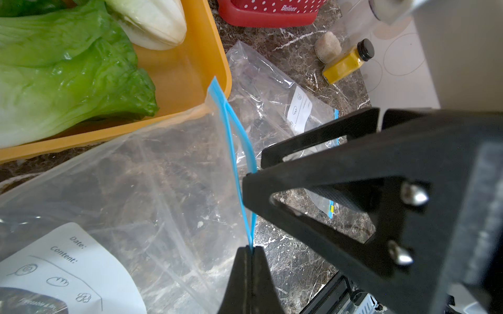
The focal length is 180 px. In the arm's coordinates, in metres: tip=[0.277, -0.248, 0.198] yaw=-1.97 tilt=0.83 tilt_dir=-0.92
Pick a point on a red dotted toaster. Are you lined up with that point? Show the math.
Red dotted toaster: at (249, 13)
Spot straight below the gripper: (187, 220)
Offset right in the picture ≈ 0.075 m
Offset up in the picture ≈ 0.343 m
Picture right, in the arm's axes = (cos(yaw), sin(yaw)) = (cos(-1.97), sin(-1.97)) = (-0.389, -0.921)
Picture up, in the arm's axes = (-sin(yaw), cos(yaw)) = (0.921, -0.389)
Move = offset right × picture right + offset up × picture up = 0.075 × (-0.389, -0.921) + 0.343 × (0.921, -0.389) = (0.287, -0.203) m
New position = tip + move = (0.277, -0.248) + (0.287, -0.203) = (0.564, -0.451) m
Distance to move = √(0.287² + (-0.203)²) = 0.352 m
Lined up (within 0.02 m)? 0.352 ≥ 0.02, so no
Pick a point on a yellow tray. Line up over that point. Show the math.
Yellow tray: at (182, 69)
Spot straight below the gripper: (187, 220)
Offset right in the picture ≈ -0.027 m
Offset up in the picture ≈ 0.220 m
Picture right, in the arm's axes = (cos(yaw), sin(yaw)) = (cos(-1.97), sin(-1.97)) = (-0.389, -0.921)
Picture up, in the arm's axes = (-sin(yaw), cos(yaw)) = (0.921, -0.389)
Move = offset right × picture right + offset up × picture up = -0.027 × (-0.389, -0.921) + 0.220 × (0.921, -0.389) = (0.213, -0.061) m
New position = tip + move = (0.277, -0.248) + (0.213, -0.061) = (0.490, -0.309) m
Distance to move = √(0.213² + (-0.061)²) = 0.222 m
Lined up to begin with (within 0.02 m)? 0.222 ≥ 0.02, so no
